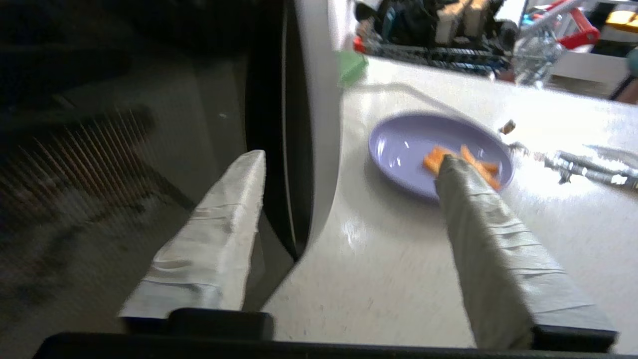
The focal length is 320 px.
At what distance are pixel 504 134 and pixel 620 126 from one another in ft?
0.713

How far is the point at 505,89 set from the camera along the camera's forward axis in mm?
623

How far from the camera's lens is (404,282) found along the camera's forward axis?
0.315m

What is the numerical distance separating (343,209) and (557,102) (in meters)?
0.494

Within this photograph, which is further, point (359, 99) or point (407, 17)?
point (407, 17)

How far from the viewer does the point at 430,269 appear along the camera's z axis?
0.328 m

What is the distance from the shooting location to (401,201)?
39.9 cm

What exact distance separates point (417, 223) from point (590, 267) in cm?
18.2

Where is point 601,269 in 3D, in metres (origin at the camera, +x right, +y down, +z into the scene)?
(0.295, 0.093, 0.336)

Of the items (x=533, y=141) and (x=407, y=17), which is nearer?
(x=533, y=141)

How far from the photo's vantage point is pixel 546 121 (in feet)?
1.787

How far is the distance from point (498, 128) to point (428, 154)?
0.155 meters

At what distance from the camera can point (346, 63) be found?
621 mm

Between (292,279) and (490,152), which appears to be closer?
(292,279)

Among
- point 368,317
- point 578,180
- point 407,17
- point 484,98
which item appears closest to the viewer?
point 368,317

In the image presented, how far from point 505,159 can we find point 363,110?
22.8 cm

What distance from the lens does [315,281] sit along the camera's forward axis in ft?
1.030

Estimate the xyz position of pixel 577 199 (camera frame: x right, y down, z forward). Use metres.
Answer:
(0.334, 0.024, 0.417)

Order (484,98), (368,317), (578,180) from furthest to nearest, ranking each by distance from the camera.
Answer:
(484,98) → (578,180) → (368,317)

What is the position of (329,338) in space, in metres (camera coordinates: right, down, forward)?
(0.007, 0.134, 0.273)

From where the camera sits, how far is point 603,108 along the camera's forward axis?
584mm

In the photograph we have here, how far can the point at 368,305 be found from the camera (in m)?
0.295

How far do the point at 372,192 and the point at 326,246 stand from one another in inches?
4.06
